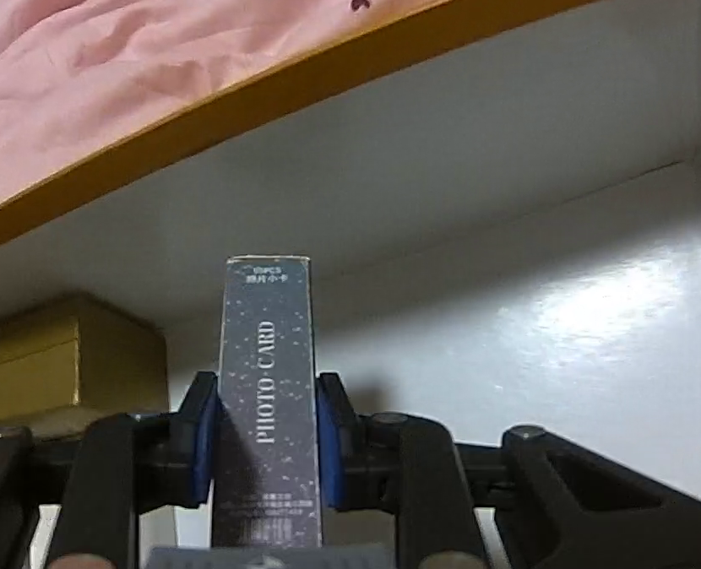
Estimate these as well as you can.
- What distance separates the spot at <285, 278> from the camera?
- About 0.146 metres
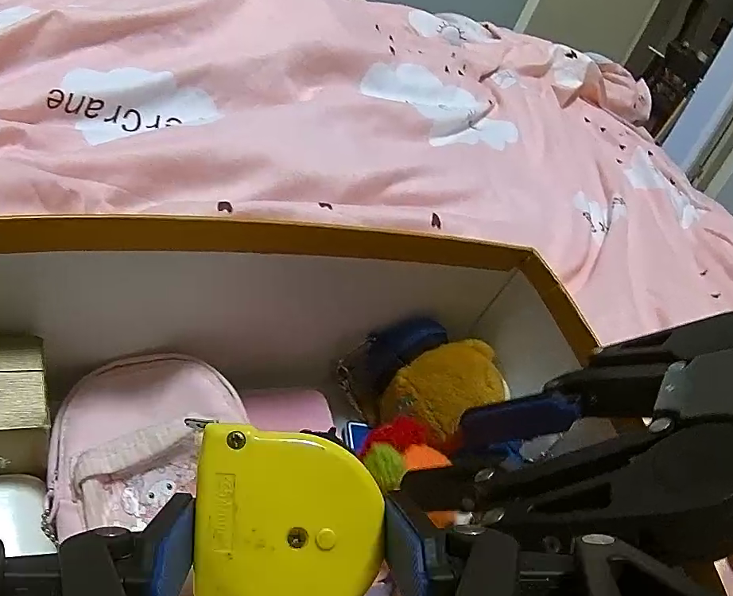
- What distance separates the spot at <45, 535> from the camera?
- About 0.184 metres
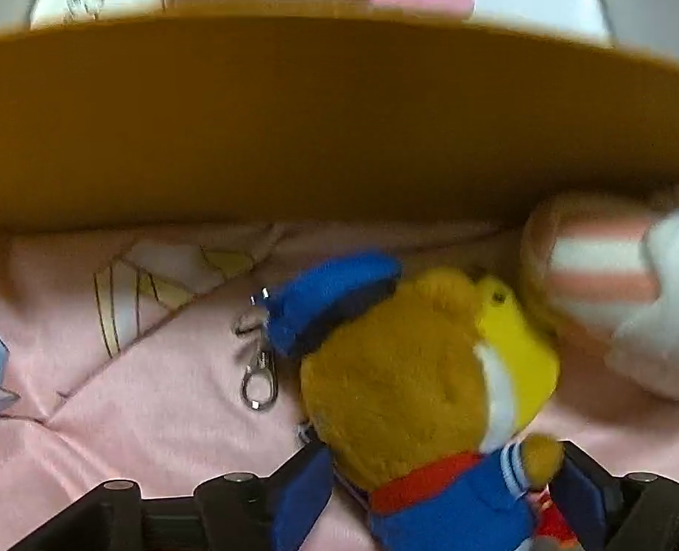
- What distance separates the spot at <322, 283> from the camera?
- About 0.154 metres
